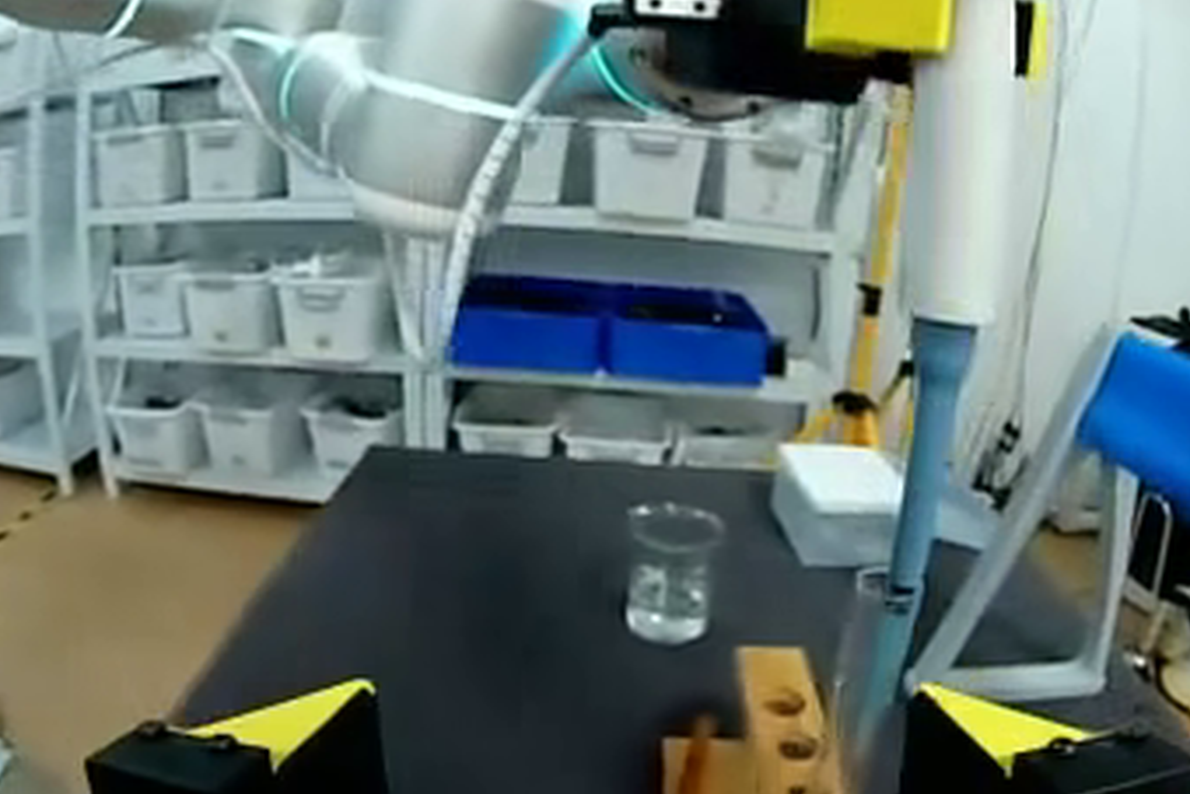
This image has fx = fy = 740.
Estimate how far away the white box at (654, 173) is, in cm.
179.7
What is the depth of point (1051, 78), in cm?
215.8
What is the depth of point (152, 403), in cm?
211.0
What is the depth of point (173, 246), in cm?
220.4
